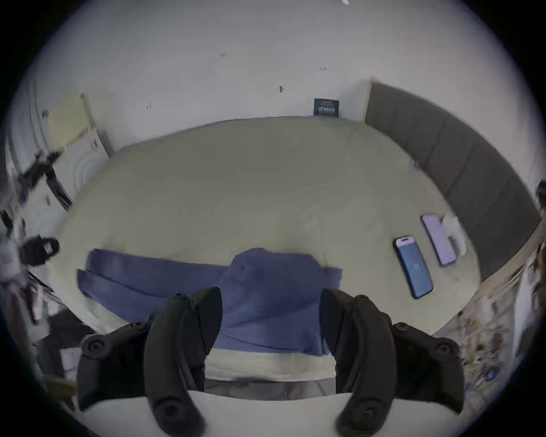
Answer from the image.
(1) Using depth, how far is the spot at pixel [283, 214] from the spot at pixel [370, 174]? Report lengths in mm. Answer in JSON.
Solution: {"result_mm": 347}
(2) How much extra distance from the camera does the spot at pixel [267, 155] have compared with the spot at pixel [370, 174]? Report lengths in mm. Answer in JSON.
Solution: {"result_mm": 93}
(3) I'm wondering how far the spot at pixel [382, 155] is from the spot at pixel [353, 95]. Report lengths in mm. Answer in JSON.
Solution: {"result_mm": 659}
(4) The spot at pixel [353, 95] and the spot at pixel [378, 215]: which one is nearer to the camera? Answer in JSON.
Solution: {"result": "spot at pixel [378, 215]"}
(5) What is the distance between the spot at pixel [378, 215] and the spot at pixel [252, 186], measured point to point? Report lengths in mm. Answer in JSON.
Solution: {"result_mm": 359}
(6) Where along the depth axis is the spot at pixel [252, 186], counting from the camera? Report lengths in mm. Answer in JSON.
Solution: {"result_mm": 453}
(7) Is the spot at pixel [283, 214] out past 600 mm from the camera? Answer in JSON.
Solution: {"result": false}
